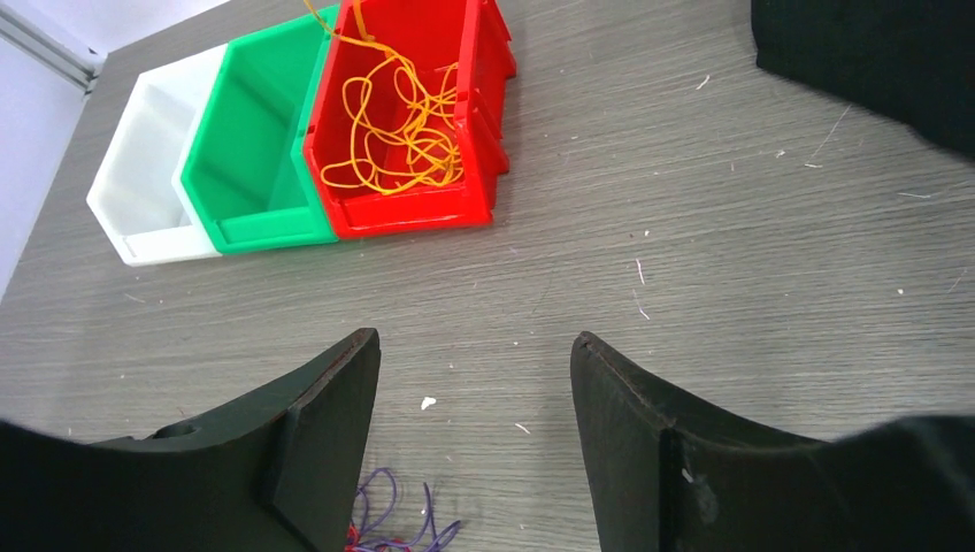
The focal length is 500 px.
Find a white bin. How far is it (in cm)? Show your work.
Pixel: (153, 230)
Endpoints: (152, 263), (158, 67)
Apparent span = √((158 - 152)² + (263 - 67)²) = 196 px
Physical span ≈ 18.6 cm
Depth = focal length · physical span / apparent span = 500 · 18.6 / 196 = 47.4 cm
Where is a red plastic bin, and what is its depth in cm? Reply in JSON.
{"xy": [442, 31], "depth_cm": 38.6}
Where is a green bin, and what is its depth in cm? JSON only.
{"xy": [248, 184], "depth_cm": 42.5}
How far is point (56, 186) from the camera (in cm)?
63.3
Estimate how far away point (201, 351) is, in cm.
41.5
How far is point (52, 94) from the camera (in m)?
0.735
